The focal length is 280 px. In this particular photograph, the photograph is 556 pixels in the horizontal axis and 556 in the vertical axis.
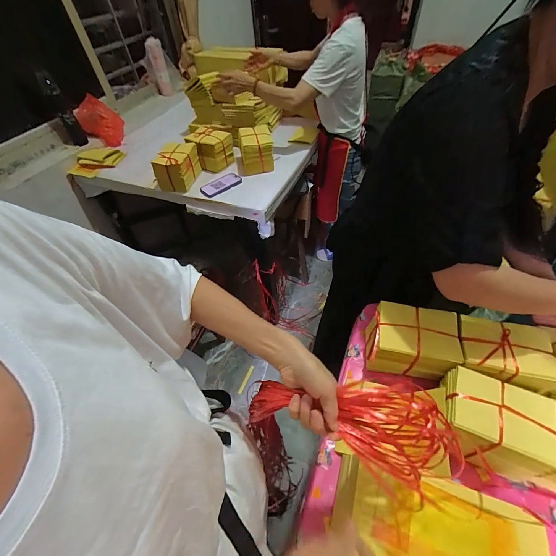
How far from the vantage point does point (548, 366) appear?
0.520 m

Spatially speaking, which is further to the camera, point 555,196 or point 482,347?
point 555,196

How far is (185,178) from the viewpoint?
105.3cm

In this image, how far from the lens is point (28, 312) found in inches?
7.18

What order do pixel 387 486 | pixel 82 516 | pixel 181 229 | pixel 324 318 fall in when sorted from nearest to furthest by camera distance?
pixel 82 516, pixel 387 486, pixel 324 318, pixel 181 229

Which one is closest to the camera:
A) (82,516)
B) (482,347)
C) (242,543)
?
(82,516)

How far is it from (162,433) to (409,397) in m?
0.288

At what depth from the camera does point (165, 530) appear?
218 mm

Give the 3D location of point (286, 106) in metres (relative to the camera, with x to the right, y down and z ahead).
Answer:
(0.034, -0.703, 1.140)

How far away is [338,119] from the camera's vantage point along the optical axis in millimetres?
1200

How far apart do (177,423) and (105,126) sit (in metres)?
1.598

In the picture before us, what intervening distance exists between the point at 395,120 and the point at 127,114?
63.70 inches

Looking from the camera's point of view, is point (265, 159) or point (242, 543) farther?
point (265, 159)

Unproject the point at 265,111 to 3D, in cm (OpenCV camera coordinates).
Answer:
(-5.5, -75.7, 126.7)

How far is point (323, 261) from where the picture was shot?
6.124ft

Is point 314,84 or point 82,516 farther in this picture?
point 314,84

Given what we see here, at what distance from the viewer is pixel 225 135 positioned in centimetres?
112.5

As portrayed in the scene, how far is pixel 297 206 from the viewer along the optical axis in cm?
142.0

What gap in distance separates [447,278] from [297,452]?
1078 mm

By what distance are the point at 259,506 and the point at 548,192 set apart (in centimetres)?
129.4

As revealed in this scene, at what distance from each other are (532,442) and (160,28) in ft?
9.730

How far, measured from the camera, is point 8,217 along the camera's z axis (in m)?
0.203

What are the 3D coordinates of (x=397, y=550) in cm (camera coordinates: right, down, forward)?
(16.6, 37.8, 38.6)
